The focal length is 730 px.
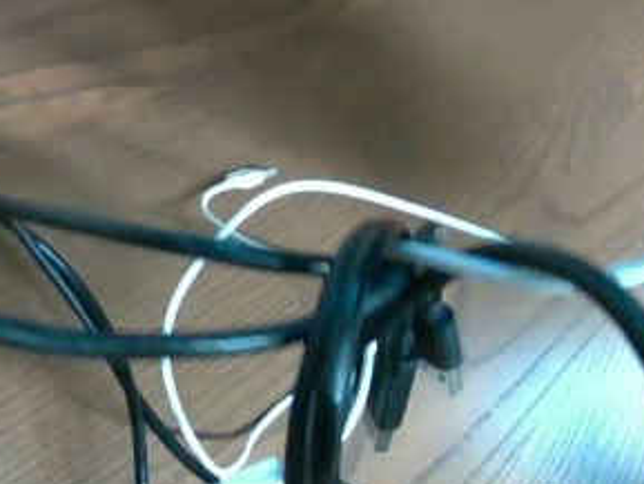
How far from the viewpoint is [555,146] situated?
0.599 metres

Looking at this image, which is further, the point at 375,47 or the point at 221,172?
the point at 375,47

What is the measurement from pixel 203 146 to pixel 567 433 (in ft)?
0.956

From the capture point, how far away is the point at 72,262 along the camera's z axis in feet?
0.975

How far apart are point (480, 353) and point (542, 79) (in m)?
0.279

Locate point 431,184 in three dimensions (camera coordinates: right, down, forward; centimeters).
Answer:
(6.7, -3.6, 47.8)

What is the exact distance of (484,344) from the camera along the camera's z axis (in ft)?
1.490

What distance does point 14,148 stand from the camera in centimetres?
29.9

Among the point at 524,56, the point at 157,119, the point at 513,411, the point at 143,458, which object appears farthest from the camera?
the point at 524,56

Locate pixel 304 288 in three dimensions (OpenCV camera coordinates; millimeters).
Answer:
(-10, 24, 377)

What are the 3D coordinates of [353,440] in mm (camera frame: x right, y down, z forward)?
(15, 99, 362)

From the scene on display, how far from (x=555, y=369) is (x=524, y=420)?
55 mm

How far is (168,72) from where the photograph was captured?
1.214 feet

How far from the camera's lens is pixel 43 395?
269mm

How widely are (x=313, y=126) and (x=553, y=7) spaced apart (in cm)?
36.3

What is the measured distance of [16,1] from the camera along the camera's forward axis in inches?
12.84

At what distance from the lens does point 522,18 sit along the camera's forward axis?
2.102 ft

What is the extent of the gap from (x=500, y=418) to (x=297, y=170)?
0.188 m

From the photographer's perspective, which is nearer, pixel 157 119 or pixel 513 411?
pixel 157 119

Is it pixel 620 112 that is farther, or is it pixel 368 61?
pixel 620 112

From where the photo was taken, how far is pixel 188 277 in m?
0.332

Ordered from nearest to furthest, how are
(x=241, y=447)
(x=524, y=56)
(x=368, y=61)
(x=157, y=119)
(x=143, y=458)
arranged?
(x=143, y=458), (x=241, y=447), (x=157, y=119), (x=368, y=61), (x=524, y=56)

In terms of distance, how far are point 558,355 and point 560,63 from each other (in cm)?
28.0
